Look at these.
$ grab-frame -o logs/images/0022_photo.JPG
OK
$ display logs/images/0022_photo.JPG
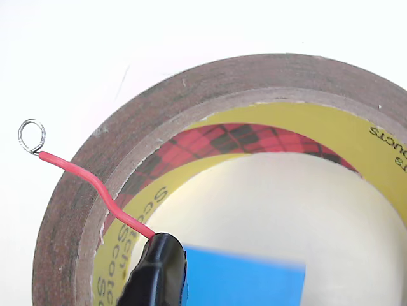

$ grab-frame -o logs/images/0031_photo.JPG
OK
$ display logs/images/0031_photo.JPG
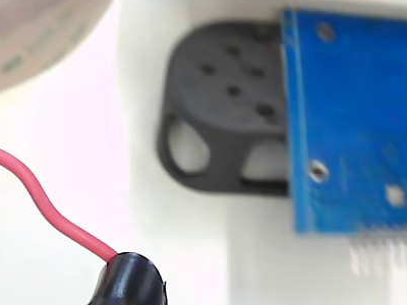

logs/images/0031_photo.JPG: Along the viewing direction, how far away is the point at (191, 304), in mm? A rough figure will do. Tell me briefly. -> 339 mm from the camera.
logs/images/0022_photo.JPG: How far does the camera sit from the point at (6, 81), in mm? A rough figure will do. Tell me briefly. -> That's 244 mm.
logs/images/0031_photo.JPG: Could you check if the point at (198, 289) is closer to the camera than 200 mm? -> No
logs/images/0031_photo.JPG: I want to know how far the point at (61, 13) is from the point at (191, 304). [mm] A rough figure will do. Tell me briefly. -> It's about 161 mm.
